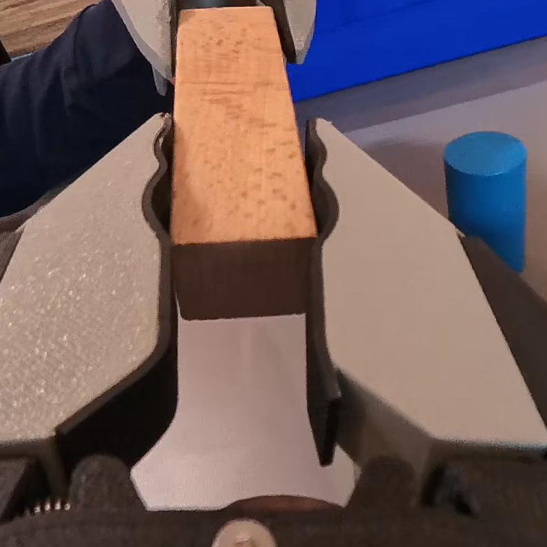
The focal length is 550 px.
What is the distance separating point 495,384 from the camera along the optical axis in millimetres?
75

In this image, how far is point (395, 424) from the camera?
0.232 ft

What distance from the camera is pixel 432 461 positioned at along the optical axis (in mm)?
69

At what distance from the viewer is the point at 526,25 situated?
367 mm

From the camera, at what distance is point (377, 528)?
5.7 cm

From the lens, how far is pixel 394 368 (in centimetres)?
7.5

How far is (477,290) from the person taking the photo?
0.087 meters

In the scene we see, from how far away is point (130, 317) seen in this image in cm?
7.9
